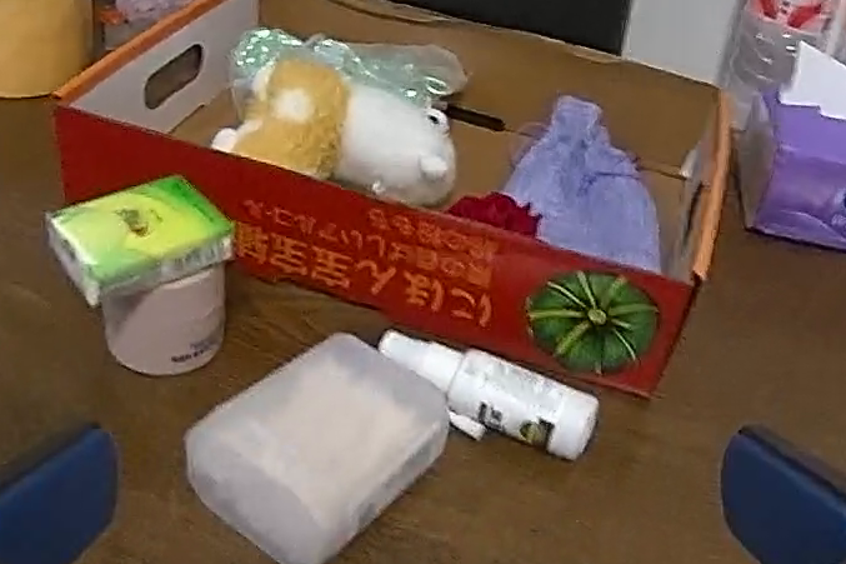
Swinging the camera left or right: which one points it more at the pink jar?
left
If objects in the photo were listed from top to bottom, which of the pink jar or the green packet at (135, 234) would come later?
the pink jar
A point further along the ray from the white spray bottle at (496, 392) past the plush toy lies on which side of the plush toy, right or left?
left
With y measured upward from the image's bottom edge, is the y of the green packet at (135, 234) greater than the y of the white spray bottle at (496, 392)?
yes
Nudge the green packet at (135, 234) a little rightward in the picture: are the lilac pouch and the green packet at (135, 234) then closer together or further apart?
closer together
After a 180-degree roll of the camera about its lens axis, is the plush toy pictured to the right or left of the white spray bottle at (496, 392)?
right
